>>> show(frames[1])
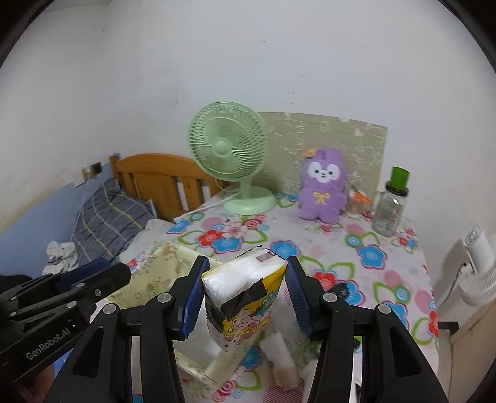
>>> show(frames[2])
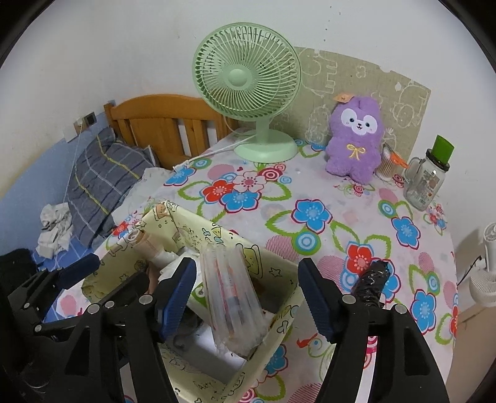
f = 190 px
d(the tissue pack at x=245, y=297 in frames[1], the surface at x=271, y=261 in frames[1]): 0.03 metres
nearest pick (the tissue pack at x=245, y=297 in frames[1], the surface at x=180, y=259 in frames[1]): the tissue pack at x=245, y=297 in frames[1]
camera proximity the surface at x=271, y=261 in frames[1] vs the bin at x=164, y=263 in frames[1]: the surface at x=271, y=261 in frames[1]
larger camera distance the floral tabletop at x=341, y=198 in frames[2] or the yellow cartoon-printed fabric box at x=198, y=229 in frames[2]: the floral tabletop
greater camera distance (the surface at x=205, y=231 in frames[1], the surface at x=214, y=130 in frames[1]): the surface at x=205, y=231 in frames[1]
